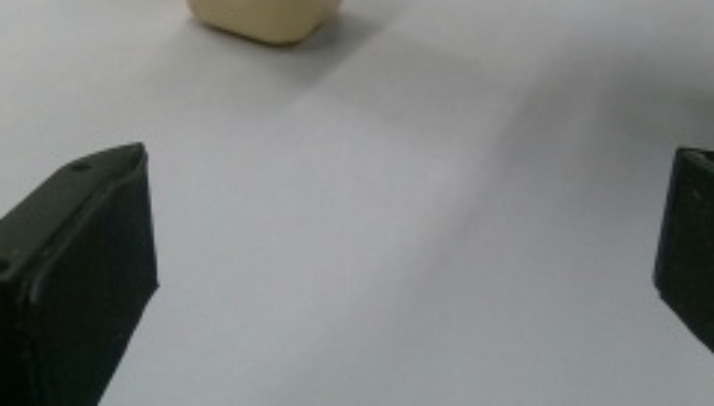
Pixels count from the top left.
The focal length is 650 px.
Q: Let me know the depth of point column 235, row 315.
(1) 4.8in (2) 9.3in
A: (2) 9.3in
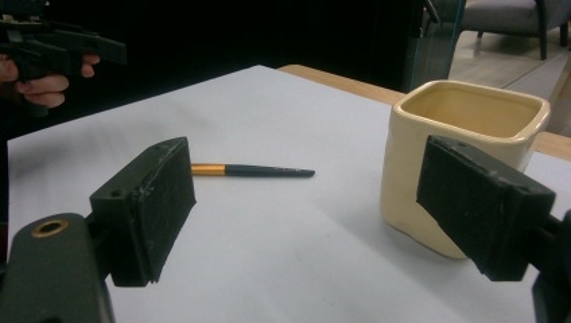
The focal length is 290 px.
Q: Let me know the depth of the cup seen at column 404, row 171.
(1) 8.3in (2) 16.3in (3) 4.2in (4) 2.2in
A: (1) 8.3in
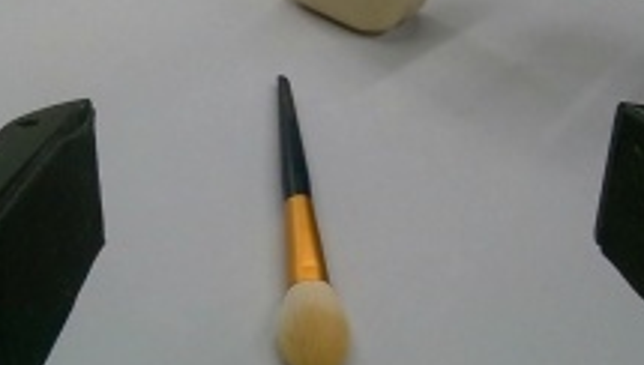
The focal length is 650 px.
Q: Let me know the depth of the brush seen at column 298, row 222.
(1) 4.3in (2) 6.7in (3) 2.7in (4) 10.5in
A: (4) 10.5in
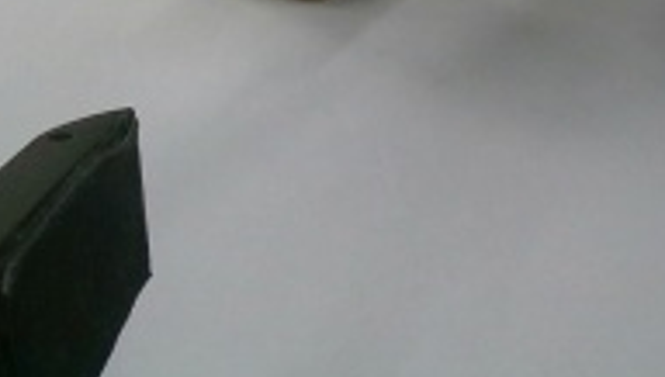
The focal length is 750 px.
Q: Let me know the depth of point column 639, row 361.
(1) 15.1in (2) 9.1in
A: (2) 9.1in
